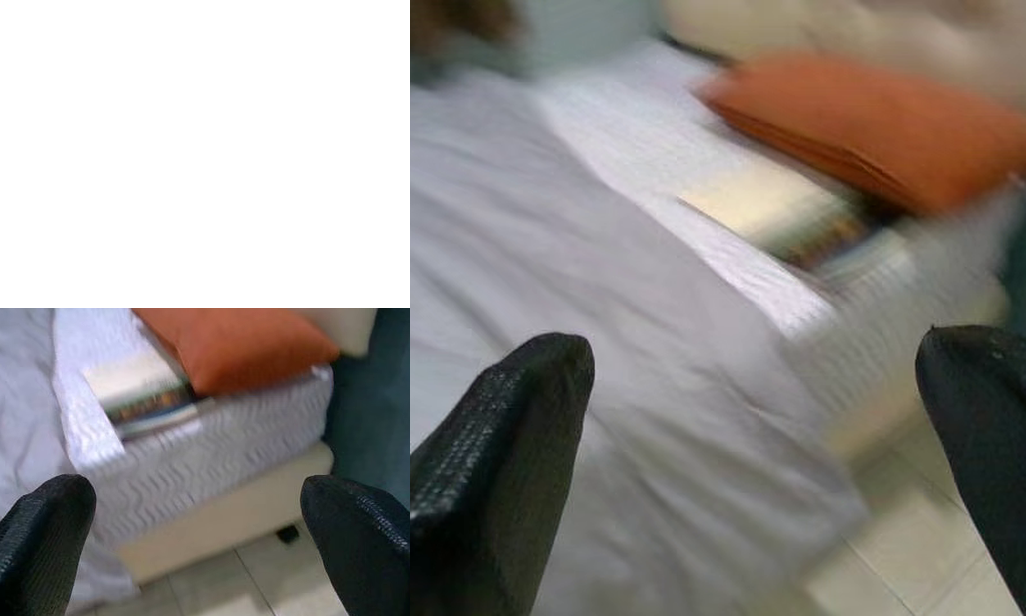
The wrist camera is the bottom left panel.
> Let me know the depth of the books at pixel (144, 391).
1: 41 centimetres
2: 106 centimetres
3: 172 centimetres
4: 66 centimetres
4
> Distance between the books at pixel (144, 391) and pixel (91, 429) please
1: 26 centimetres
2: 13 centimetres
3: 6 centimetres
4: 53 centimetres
2
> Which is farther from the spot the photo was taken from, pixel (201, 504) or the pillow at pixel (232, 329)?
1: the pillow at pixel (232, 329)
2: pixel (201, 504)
2
